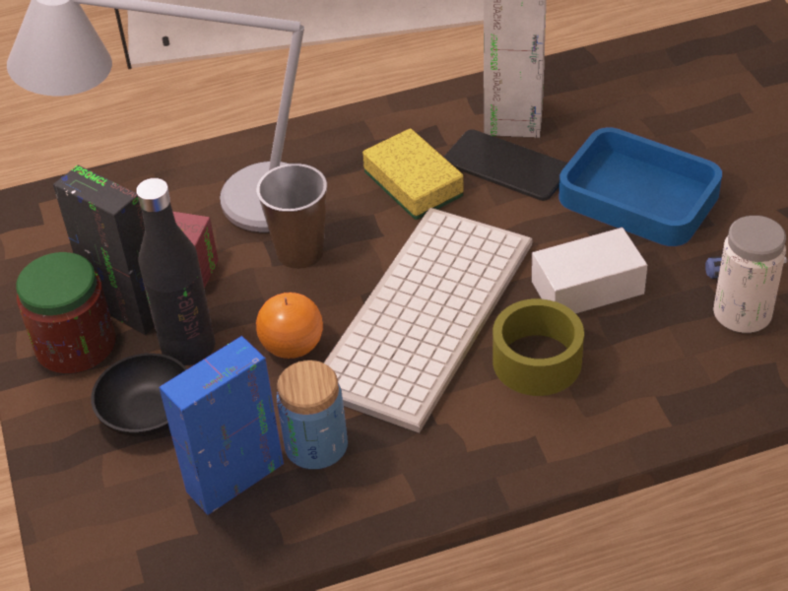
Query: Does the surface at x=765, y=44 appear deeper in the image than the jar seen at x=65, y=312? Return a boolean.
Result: True
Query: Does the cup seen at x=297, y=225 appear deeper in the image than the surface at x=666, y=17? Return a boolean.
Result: False
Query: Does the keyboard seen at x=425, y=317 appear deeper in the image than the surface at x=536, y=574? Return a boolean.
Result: False
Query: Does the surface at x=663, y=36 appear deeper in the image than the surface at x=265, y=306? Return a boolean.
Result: True
